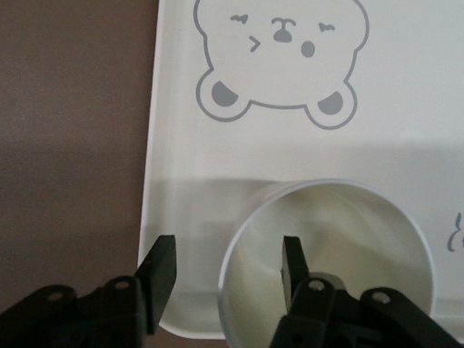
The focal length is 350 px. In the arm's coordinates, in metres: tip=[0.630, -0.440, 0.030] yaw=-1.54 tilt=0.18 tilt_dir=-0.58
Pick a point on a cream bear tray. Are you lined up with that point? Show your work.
Cream bear tray: pixel (379, 70)
Going straight down, the gripper lands at: (227, 267)
Offset right in the image ≈ 0.093 m
Offset up in the image ≈ 0.100 m
Image right, in the arm's axes = (cos(yaw), sin(yaw)) = (cos(-1.54), sin(-1.54)) = (0.031, -1.000)
Image up, in the arm's axes = (-sin(yaw), cos(yaw)) = (1.000, 0.031)
Move = offset right × image right + offset up × image up = 0.093 × (0.031, -1.000) + 0.100 × (1.000, 0.031) = (0.103, -0.090) m
New position = tip + move = (0.630, -0.440) + (0.103, -0.090) = (0.733, -0.530) m
Length of the move = √(0.103² + (-0.090)²) = 0.137 m
Lined up (within 0.02 m)? 0.137 ≥ 0.02, so no
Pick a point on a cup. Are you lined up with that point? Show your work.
Cup: pixel (359, 239)
Going straight down, the gripper lands at: (227, 267)
Offset right in the image ≈ 0.068 m
Offset up in the image ≈ 0.007 m
Image right, in the arm's axes = (cos(yaw), sin(yaw)) = (cos(-1.54), sin(-1.54)) = (0.031, -1.000)
Image up, in the arm's axes = (-sin(yaw), cos(yaw)) = (1.000, 0.031)
Move = offset right × image right + offset up × image up = 0.068 × (0.031, -1.000) + 0.007 × (1.000, 0.031) = (0.009, -0.068) m
New position = tip + move = (0.630, -0.440) + (0.009, -0.068) = (0.639, -0.508) m
Length of the move = √(0.009² + (-0.068)²) = 0.069 m
Lined up (within 0.02 m)? 0.069 ≥ 0.02, so no
